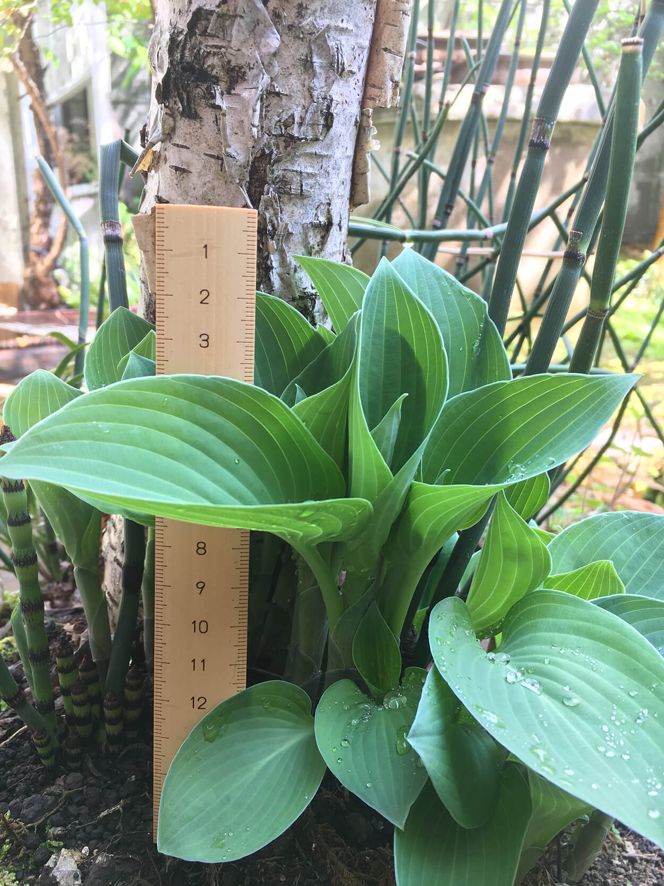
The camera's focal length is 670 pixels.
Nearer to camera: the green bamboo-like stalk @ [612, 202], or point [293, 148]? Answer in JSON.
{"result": "green bamboo-like stalk @ [612, 202]"}
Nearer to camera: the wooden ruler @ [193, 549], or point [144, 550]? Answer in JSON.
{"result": "wooden ruler @ [193, 549]"}
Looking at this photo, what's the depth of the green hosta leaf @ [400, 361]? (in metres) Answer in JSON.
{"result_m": 0.173}
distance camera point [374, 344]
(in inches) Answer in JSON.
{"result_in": 6.7}
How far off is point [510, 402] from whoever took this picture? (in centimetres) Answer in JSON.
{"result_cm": 15.8}
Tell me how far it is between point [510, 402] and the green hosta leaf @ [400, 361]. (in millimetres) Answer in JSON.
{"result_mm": 31}
